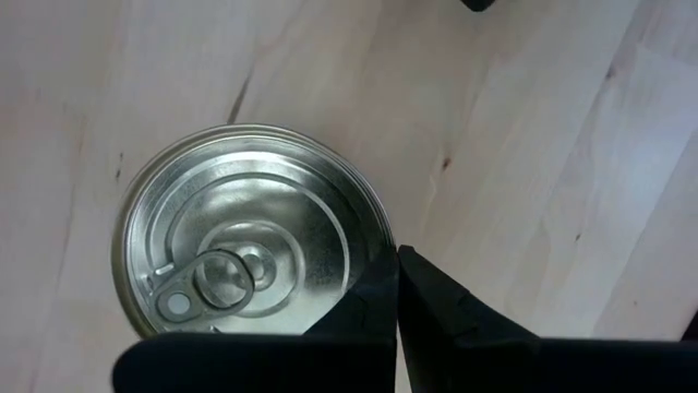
The range from the camera to the spot at pixel x=275, y=251 is 103 mm.
Relative to the camera, the spot at pixel x=406, y=27 sits at a depth of 127 mm.
Measured in 3D, the distance from the spot at pixel x=304, y=309 to the spot at pixel x=515, y=260 is 93 mm.
The actual distance between the spot at pixel x=46, y=63 and the spot at pixel x=248, y=20 is close to 72 mm.
